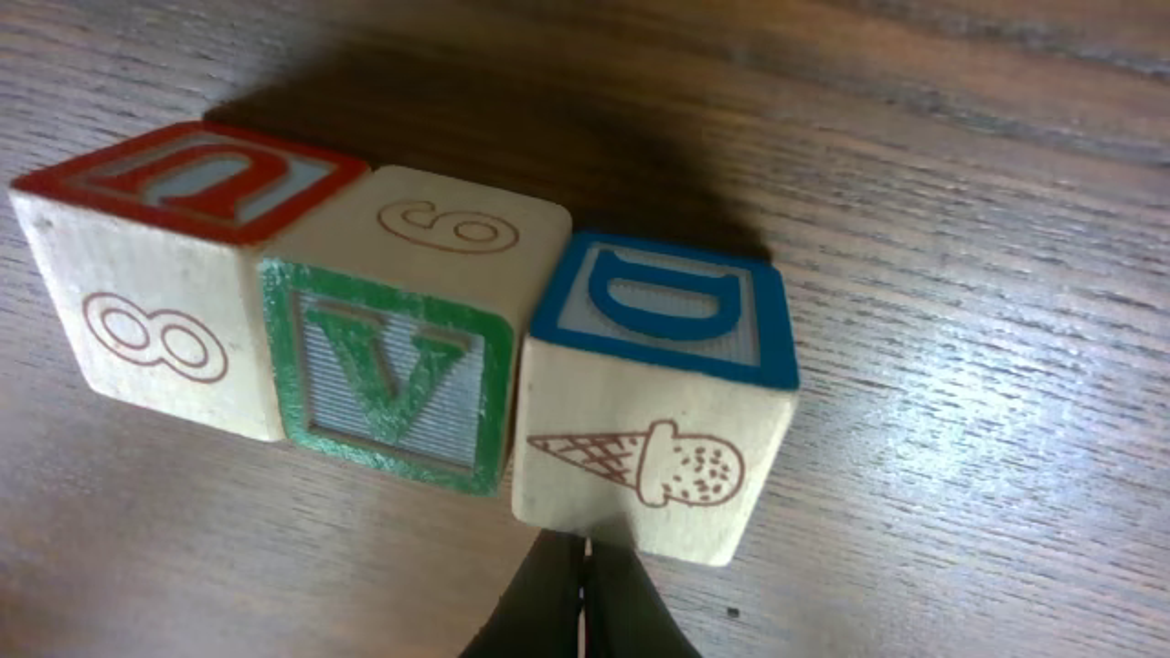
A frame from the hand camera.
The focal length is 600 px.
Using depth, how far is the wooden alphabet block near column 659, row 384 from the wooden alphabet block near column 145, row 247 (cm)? About 5.7cm apart.
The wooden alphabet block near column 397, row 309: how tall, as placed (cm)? It's 3.2cm tall.
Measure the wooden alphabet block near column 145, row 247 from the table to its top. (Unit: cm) Its top is 3.2cm up.
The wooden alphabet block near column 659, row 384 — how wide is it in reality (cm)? Around 2.8cm across.
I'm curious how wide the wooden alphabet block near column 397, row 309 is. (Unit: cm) Just about 2.8cm.
